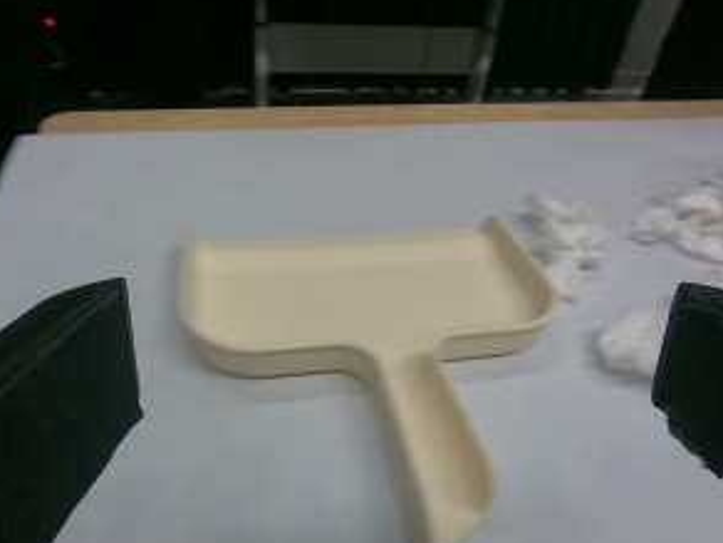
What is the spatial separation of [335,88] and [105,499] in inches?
78.41

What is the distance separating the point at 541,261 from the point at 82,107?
1935mm

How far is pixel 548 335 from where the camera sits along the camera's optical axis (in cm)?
26.0

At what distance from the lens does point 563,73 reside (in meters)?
2.424

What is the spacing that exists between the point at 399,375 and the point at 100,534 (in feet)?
0.405

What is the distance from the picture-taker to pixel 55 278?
0.259 m

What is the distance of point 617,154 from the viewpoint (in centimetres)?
45.1

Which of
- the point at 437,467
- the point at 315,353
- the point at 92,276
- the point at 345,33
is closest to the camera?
the point at 437,467

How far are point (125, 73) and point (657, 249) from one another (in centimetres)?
187.0

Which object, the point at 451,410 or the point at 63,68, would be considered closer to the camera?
the point at 451,410

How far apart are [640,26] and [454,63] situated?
1.104m

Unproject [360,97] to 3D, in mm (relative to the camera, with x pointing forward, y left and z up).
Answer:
(2088, 7, 668)

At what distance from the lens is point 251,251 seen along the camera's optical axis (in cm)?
28.8

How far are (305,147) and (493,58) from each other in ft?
6.965

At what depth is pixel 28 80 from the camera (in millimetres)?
1246

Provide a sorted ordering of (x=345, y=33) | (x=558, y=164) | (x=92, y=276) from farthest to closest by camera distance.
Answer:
(x=345, y=33)
(x=558, y=164)
(x=92, y=276)

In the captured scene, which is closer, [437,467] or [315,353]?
[437,467]

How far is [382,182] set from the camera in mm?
370

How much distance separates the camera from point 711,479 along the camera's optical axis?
0.203 m

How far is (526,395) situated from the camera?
228mm

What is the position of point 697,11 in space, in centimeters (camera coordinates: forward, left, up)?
(131.5, -80.2, 62.3)

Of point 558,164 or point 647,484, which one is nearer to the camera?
point 647,484

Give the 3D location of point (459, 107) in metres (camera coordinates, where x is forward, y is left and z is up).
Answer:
(0.567, -0.101, 0.170)
